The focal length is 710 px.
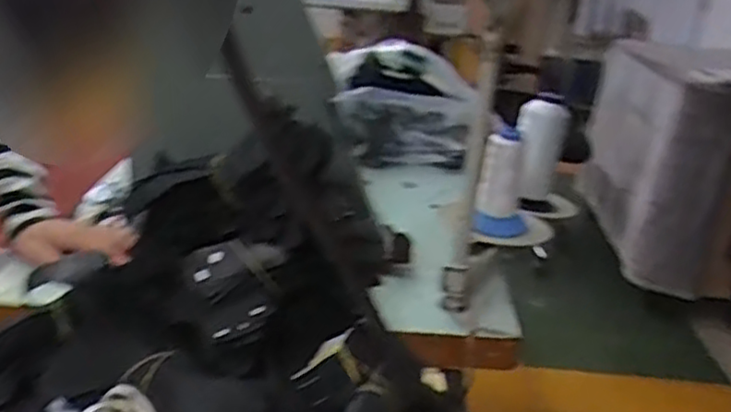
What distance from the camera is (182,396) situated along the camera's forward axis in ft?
1.700

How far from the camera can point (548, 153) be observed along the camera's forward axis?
92.8 centimetres

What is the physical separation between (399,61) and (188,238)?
2.304 ft

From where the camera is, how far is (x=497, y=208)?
79.4 centimetres

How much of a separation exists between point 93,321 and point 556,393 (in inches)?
55.21

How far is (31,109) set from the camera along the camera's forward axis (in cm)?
101.5

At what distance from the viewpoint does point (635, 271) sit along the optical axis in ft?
8.219

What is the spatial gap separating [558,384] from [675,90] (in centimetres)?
130.3

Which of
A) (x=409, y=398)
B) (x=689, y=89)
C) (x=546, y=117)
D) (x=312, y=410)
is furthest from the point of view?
(x=689, y=89)

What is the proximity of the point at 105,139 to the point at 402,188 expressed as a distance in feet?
1.420

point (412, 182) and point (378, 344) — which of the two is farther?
point (412, 182)

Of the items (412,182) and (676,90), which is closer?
(412,182)

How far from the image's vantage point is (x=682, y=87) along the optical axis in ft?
8.160

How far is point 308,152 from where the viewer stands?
609mm

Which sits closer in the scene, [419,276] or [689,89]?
[419,276]

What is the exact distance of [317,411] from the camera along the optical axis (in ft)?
1.707

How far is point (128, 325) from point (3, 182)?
31.2 cm

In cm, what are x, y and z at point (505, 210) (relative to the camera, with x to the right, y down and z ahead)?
(15.6, 0.5, 79.6)

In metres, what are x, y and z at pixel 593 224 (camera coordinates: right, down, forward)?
(0.885, 0.074, 2.770)

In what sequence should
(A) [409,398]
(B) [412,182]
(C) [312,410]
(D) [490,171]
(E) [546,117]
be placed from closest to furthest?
(C) [312,410] → (A) [409,398] → (D) [490,171] → (E) [546,117] → (B) [412,182]

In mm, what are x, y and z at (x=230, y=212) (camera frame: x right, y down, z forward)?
(-121, 6, 635)

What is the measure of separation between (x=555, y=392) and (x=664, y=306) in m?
0.784

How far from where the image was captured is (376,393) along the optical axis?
545 mm
